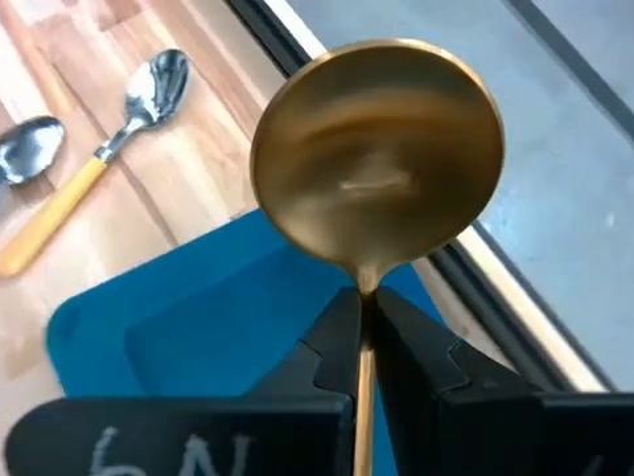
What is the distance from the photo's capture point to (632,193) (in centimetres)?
125.5

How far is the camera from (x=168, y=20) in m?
0.35

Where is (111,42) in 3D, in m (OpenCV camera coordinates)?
(-0.160, -0.152, 0.339)

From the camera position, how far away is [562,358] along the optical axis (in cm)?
27.7

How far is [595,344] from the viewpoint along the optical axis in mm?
1134

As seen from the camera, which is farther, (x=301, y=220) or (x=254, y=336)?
(x=254, y=336)

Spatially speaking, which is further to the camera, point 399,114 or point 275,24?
point 275,24

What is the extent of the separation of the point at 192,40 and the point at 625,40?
164.1 centimetres

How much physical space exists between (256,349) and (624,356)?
123.7 cm

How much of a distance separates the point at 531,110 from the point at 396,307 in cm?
144.7

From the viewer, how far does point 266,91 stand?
0.33 metres

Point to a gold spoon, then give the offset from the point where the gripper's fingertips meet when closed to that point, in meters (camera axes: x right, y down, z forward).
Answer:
[374,151], offset (0.000, -0.040, 0.000)

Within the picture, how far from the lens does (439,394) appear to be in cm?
6.2

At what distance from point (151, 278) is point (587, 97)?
1.52 meters

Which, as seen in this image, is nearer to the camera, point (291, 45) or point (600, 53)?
point (291, 45)

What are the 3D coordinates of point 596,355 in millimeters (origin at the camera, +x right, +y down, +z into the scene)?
(753, 315, 1127)

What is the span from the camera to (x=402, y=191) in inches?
4.38

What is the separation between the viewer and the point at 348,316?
0.09 metres
